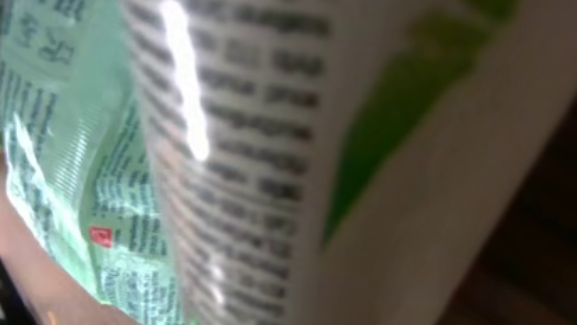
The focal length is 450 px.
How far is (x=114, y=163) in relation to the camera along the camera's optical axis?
97 millimetres

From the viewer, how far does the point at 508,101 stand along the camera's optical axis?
5.3cm

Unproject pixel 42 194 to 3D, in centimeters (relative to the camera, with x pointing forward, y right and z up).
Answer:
(10.8, -6.0, -0.8)

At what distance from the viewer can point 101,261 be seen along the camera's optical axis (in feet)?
0.34

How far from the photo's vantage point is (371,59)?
0.141 feet

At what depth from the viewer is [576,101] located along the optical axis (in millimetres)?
62

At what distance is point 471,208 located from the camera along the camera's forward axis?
2.39 inches

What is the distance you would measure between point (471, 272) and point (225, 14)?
6.2cm

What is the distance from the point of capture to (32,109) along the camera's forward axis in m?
0.10

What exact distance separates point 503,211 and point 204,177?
4.9 centimetres

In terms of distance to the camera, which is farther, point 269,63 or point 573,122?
point 573,122

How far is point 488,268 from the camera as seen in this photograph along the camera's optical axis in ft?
0.25

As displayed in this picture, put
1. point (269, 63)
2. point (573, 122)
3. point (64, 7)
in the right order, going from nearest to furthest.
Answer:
1. point (269, 63)
2. point (573, 122)
3. point (64, 7)

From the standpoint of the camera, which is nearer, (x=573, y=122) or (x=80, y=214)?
(x=573, y=122)

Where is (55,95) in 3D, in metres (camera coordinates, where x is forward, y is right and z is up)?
(0.098, -0.051, 0.015)

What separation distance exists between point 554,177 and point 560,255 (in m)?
0.01

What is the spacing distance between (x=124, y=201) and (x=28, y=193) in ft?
0.11

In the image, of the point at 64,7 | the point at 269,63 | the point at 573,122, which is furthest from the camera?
the point at 64,7

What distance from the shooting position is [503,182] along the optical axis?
63 millimetres

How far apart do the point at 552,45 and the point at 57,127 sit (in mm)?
94

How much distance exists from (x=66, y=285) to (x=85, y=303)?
0.03 metres

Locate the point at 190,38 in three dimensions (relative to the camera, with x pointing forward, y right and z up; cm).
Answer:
(4.4, -1.0, 1.2)

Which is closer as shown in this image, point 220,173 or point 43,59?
point 220,173
